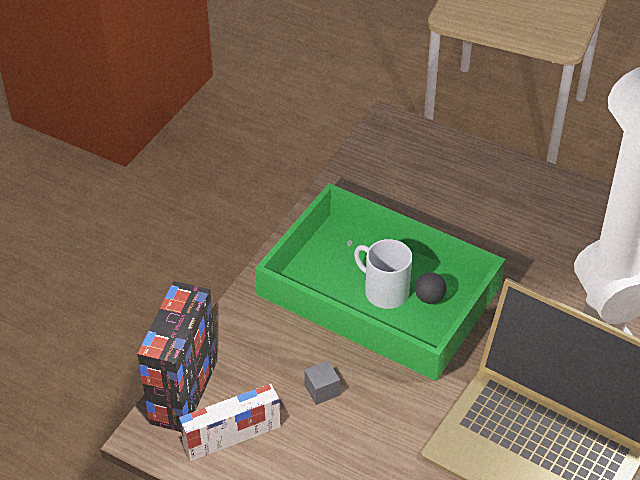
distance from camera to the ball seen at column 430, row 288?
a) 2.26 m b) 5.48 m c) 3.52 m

a)

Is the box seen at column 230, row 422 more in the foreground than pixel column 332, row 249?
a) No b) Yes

b)

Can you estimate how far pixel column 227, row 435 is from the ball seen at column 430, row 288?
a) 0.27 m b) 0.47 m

b)

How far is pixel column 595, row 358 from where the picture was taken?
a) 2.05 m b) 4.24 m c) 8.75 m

a)

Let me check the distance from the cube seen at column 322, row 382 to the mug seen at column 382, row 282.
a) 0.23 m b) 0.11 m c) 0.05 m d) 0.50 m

a)

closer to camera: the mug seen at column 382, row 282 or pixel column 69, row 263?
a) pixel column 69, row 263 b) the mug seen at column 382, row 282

b)

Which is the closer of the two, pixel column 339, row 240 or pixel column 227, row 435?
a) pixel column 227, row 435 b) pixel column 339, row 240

a)

